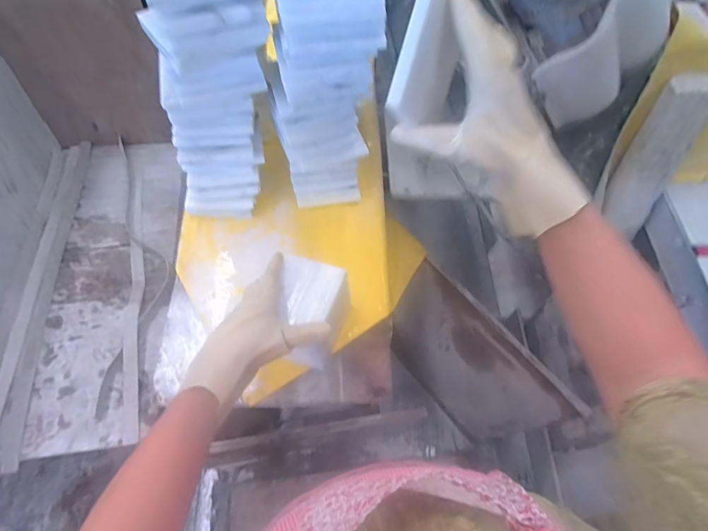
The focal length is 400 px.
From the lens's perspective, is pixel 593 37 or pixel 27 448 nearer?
pixel 593 37

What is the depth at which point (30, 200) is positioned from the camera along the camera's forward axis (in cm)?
123.7

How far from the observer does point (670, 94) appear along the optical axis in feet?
1.849

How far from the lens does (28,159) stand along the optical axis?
48.66 inches

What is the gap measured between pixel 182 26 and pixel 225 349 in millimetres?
306

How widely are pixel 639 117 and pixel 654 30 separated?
116mm

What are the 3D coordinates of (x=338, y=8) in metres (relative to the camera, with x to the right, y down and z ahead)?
(-0.014, -0.245, 0.381)

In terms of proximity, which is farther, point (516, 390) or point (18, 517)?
point (18, 517)

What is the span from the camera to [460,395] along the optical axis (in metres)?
1.093

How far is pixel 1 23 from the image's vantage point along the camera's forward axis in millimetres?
1094

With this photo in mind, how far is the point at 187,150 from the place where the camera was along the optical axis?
54.0 cm

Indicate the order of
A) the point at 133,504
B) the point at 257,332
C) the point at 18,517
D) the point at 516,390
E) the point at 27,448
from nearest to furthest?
the point at 133,504 → the point at 257,332 → the point at 516,390 → the point at 27,448 → the point at 18,517

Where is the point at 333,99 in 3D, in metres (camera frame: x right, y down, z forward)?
(-0.025, -0.199, 0.480)

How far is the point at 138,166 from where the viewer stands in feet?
4.492

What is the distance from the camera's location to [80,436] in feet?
3.150

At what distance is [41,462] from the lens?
115.9cm

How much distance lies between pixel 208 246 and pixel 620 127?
26.12 inches

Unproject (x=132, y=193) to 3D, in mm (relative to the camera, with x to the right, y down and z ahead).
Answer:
(-735, -238, 1327)

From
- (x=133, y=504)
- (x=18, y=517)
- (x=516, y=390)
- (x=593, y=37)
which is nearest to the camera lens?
(x=133, y=504)

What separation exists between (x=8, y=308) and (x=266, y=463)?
0.826 meters

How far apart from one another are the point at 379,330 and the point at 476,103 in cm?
32.8

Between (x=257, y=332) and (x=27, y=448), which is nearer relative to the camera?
(x=257, y=332)

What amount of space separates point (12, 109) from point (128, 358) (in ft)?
2.726
